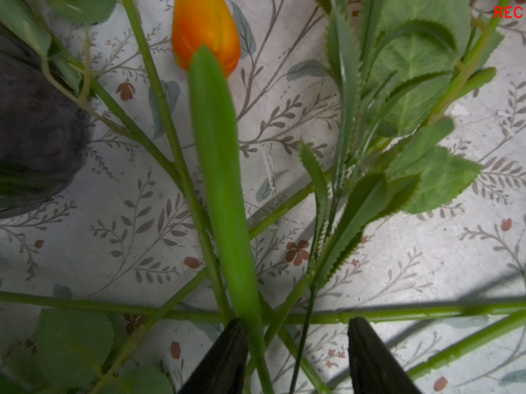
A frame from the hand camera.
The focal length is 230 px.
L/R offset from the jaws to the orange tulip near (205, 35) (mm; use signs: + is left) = +41
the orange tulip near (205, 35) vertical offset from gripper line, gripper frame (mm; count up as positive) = +105
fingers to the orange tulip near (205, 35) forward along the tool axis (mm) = 62
